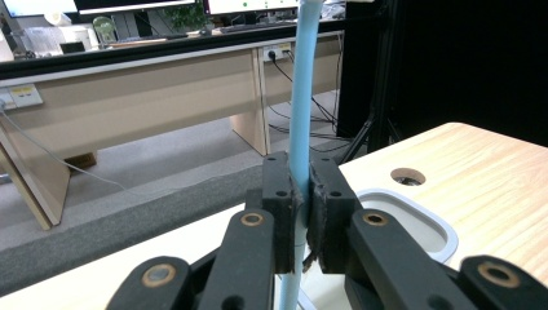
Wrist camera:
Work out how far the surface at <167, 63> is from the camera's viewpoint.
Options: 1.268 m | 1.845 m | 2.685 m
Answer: 1.268 m
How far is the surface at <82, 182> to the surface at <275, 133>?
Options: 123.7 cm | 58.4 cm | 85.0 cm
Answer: 123.7 cm
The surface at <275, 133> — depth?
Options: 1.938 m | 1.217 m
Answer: 1.938 m
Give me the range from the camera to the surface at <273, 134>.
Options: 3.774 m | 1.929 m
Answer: 1.929 m
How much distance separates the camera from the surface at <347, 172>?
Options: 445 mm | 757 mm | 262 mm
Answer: 445 mm
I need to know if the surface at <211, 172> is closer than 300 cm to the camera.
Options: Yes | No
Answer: Yes
